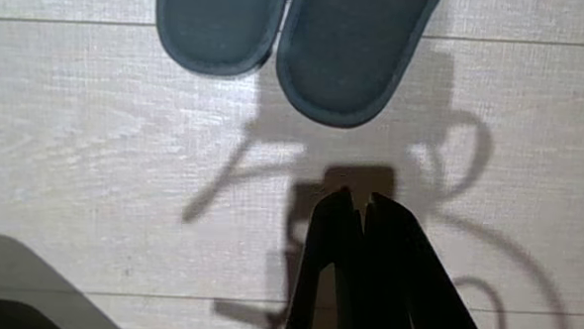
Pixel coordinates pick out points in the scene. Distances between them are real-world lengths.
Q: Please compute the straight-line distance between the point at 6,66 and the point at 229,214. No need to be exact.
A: 7 in
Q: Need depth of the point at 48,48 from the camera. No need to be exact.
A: 18 in
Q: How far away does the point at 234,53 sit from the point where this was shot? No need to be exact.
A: 17 in
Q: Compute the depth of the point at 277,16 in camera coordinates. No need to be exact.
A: 17 in
